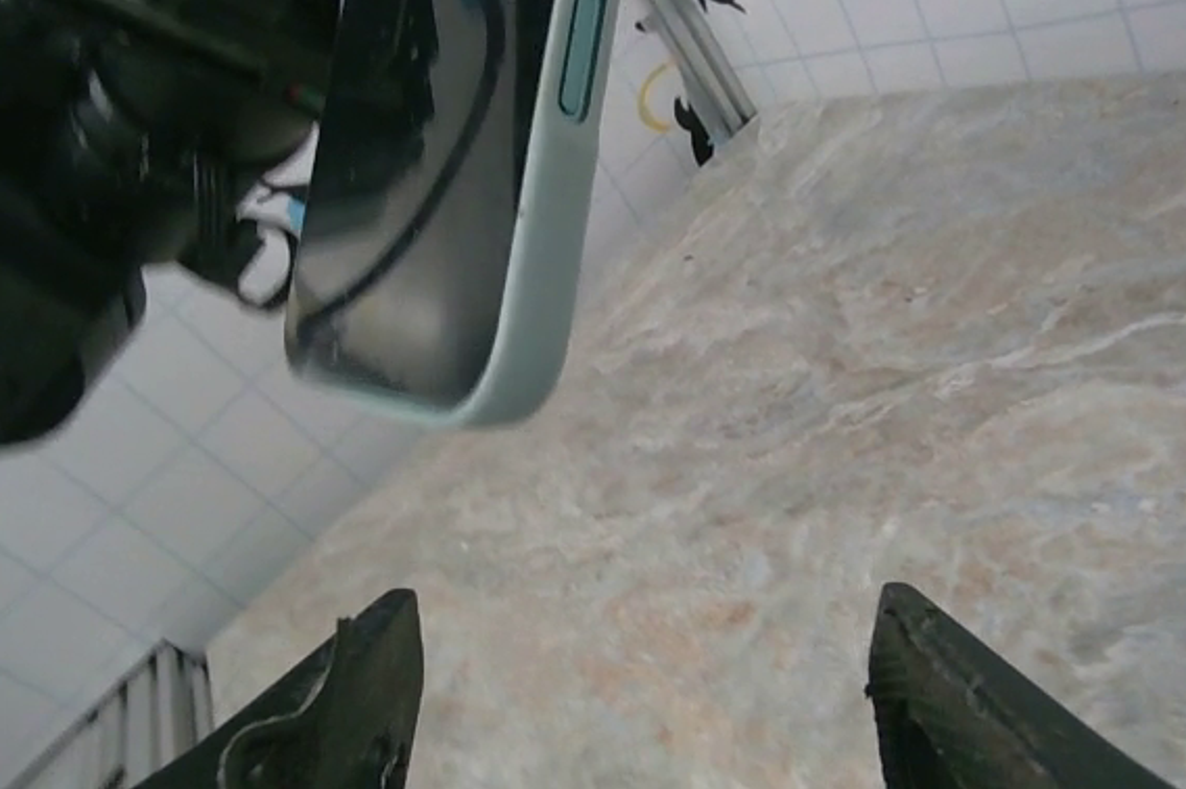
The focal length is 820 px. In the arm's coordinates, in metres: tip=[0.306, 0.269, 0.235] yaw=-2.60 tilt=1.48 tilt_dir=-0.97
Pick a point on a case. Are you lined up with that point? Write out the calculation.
Case: pixel (529, 184)
Spot straight below the gripper: below the image
Offset right in the image: about 0.010 m
Offset up in the image: about 0.037 m
Image right, in the arm's axes = (cos(yaw), sin(yaw)) = (cos(-2.60), sin(-2.60)) = (-0.857, -0.516)
Image up, in the arm's axes = (-sin(yaw), cos(yaw)) = (0.516, -0.857)
Move = offset right * image right + offset up * image up = 0.010 * (-0.857, -0.516) + 0.037 * (0.516, -0.857) = (0.011, -0.037) m
Target = tip + move = (0.306, 0.269) + (0.011, -0.037) = (0.317, 0.232) m
Distance to move = sqrt(0.011^2 + (-0.037)^2) = 0.039 m
Lined up (within 0.02 m)? 0.039 >= 0.02, so no
